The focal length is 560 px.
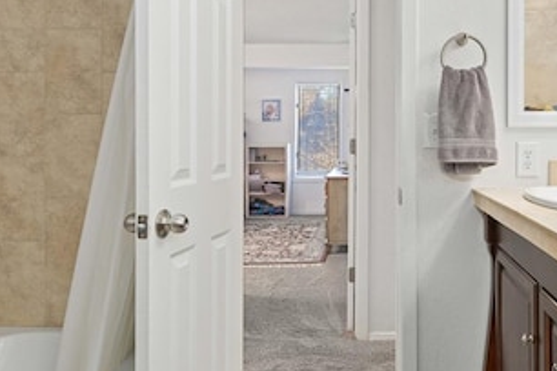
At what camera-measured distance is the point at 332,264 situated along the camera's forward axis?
508 centimetres

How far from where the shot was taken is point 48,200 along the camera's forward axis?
2.29 meters

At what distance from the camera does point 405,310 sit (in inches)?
80.1

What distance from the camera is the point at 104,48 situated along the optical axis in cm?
220

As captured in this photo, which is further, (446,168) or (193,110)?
(446,168)

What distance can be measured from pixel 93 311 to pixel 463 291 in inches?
47.9

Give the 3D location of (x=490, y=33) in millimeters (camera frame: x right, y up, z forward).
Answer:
(768, 550, 1915)

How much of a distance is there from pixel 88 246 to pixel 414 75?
3.90ft

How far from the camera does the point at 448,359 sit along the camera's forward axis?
2.05 m

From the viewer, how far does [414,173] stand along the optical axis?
6.55 feet

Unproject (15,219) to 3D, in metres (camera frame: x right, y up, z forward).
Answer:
(-0.95, -0.11, 2.31)

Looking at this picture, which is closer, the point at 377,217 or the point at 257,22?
the point at 377,217

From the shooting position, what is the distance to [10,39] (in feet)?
7.36

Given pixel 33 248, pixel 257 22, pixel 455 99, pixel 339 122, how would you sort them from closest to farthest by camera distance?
1. pixel 455 99
2. pixel 33 248
3. pixel 257 22
4. pixel 339 122

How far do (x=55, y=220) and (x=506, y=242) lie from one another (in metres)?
1.64

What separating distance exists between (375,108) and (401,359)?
143 cm

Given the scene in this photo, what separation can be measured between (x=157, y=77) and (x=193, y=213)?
424mm

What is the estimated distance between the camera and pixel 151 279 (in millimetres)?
1476

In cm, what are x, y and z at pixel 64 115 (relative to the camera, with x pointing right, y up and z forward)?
(-78, 27, 225)

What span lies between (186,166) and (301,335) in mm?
1974

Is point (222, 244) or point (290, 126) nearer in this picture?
point (222, 244)

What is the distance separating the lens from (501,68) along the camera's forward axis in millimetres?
1912

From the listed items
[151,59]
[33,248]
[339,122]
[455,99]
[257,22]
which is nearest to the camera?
[151,59]
